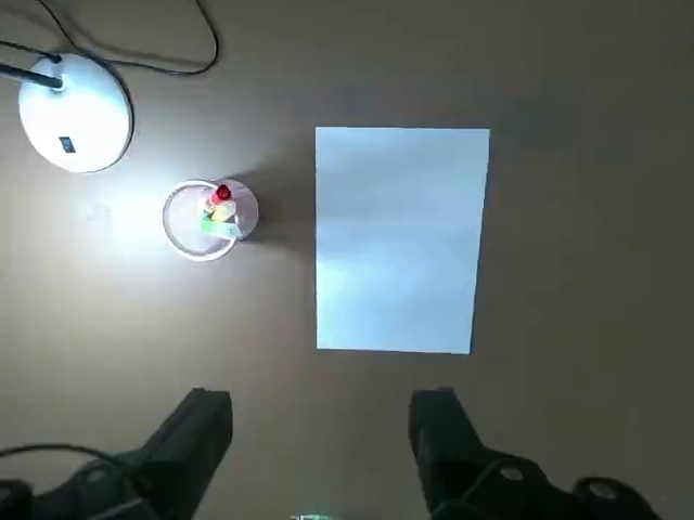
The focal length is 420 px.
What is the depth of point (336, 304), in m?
0.571
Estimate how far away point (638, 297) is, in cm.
55.0
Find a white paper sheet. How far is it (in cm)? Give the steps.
Location: (401, 190)
Edges: (400, 350), (402, 129)
Apparent size = sqrt((402 - 400)^2 + (350 - 129)^2) = 221 px
Actual size: about 29.3 cm
Depth = focal length * actual size / apparent size = 420 * 29.3 / 221 = 55.7 cm
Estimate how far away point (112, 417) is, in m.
0.631
